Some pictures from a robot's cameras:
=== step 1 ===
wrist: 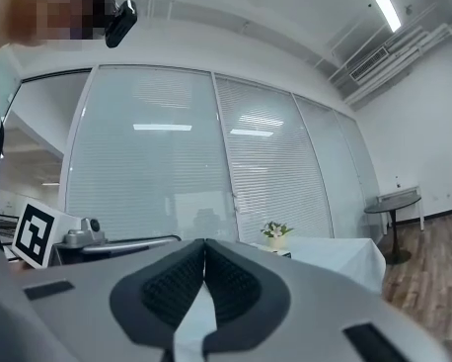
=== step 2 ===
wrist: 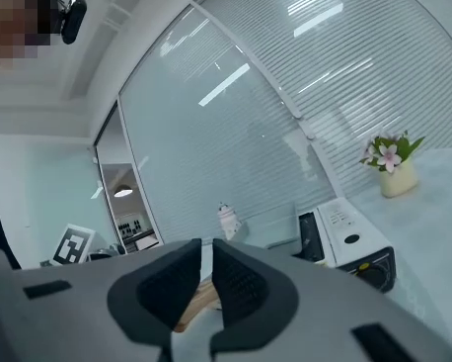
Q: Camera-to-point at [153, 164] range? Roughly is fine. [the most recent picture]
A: About 980 millimetres.
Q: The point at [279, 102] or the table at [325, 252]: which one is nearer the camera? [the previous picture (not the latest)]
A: The table at [325, 252] is nearer.
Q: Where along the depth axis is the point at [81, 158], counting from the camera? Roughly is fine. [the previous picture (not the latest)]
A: Estimated at 682 millimetres.
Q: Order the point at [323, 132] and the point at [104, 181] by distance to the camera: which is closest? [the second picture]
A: It looks like the point at [323, 132] is nearer.
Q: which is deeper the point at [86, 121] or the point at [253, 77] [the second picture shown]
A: The point at [86, 121] is the farther one.
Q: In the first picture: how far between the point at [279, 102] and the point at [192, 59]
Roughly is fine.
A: 1097 millimetres or so.
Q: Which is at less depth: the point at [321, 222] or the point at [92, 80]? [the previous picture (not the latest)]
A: The point at [92, 80] is closer to the camera.
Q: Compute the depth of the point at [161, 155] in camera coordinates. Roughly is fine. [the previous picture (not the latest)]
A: I'd estimate 914 millimetres.
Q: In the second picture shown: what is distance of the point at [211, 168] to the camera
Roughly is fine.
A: 779 millimetres, roughly.
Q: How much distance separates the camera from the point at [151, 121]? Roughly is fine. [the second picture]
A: 950 millimetres.
